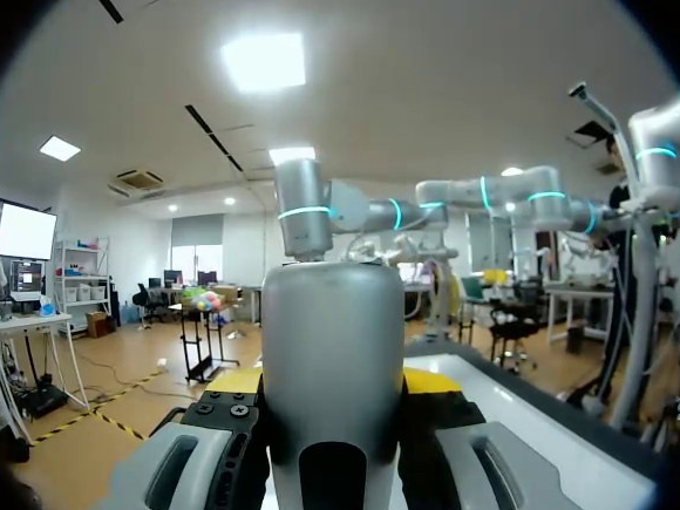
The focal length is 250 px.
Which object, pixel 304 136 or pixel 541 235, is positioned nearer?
pixel 304 136

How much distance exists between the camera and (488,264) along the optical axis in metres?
4.532

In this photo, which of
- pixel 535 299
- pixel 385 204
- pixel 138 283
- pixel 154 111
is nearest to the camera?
pixel 385 204

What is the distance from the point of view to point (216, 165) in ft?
10.516

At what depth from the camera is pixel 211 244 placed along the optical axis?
4.861 metres

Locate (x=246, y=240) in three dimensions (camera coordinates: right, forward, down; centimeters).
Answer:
(-193.3, 491.2, -30.1)

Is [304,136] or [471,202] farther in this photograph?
[304,136]

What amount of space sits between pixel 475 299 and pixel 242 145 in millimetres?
3183

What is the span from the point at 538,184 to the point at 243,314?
5.209 metres

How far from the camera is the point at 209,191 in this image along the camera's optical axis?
3916 mm

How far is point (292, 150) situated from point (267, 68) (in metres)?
1.592

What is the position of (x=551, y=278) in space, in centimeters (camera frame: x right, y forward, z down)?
(450.8, 384.9, 45.1)

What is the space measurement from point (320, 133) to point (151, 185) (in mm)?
3133

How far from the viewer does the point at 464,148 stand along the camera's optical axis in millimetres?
2881

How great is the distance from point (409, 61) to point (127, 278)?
5.853m

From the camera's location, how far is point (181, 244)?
15.760 feet

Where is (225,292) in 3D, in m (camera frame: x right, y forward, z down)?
(-1.260, 2.517, 0.408)

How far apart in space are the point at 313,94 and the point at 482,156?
8.462ft

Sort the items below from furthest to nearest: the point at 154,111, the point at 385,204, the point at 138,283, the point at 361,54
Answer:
the point at 138,283, the point at 154,111, the point at 361,54, the point at 385,204

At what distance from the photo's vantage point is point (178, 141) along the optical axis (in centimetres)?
229.8

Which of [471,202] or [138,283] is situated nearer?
[471,202]

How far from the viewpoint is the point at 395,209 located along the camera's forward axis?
0.683 m

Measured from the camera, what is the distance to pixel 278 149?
2.993 metres
